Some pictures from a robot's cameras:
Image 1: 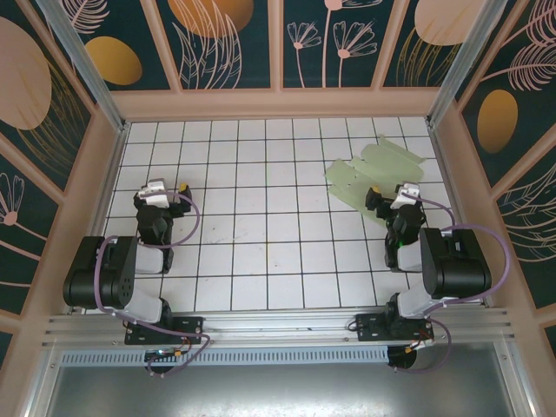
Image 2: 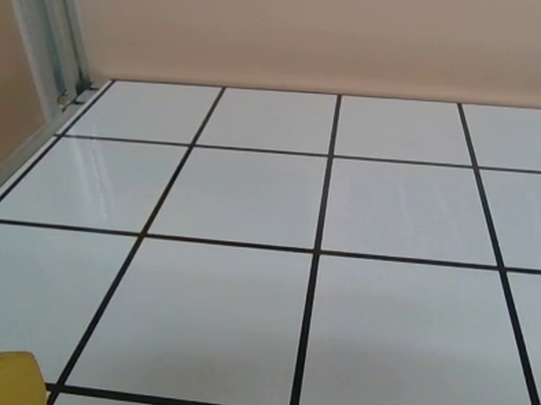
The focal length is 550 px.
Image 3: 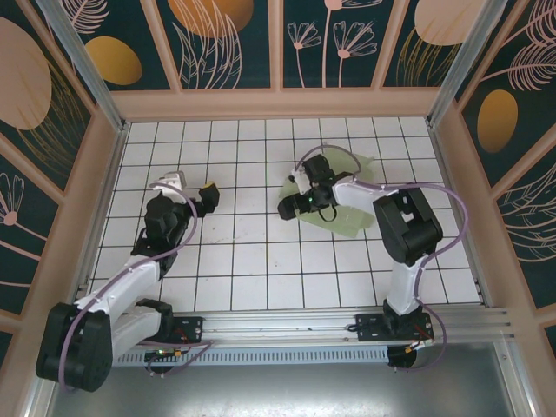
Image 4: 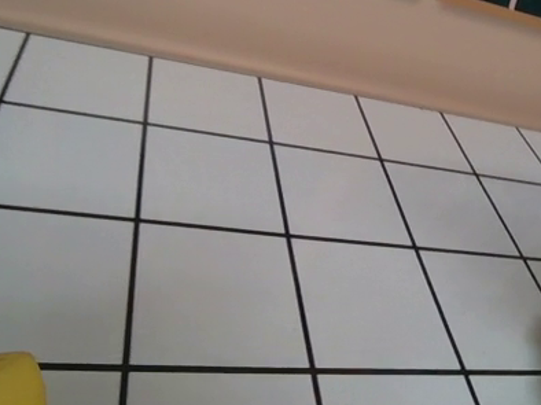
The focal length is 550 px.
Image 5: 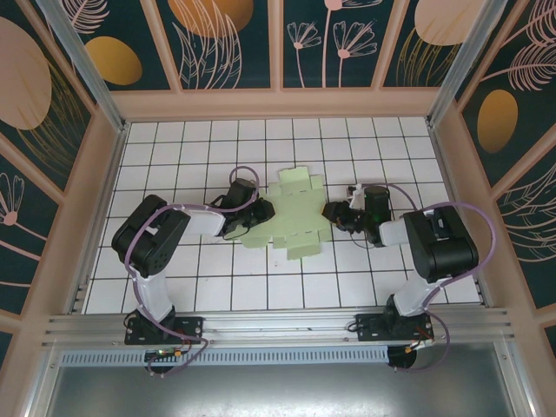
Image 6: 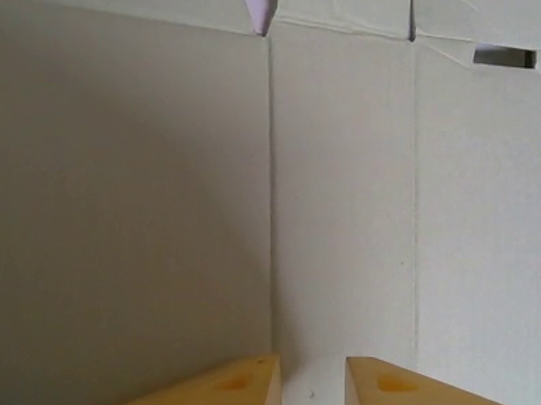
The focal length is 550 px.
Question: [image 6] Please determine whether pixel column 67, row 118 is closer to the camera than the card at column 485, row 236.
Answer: yes

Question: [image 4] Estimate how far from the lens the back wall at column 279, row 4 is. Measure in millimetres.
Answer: Its depth is about 501 millimetres.

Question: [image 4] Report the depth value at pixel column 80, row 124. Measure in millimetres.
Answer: Looks like 394 millimetres.

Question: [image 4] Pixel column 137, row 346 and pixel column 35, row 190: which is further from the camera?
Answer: Farther: pixel column 35, row 190

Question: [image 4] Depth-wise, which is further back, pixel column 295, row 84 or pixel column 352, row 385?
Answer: The more distant is pixel column 295, row 84.

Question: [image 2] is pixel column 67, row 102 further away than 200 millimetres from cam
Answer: yes

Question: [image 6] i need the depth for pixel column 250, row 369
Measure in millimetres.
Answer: Looks like 85 millimetres.

